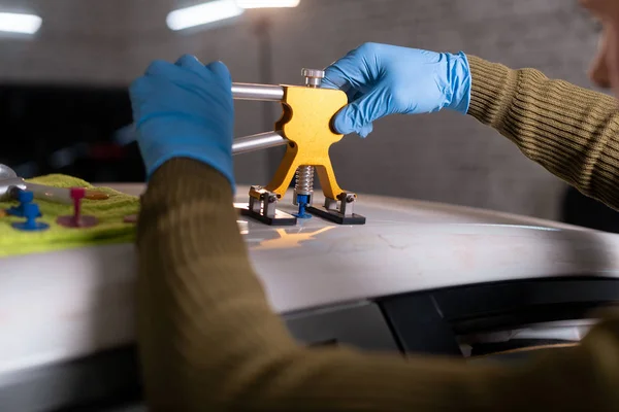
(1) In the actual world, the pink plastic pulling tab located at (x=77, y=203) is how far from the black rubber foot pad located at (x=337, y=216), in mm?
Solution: 272 millimeters
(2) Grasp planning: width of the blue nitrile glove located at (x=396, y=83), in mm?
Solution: 83 millimeters
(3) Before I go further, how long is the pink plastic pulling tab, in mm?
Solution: 33 millimeters
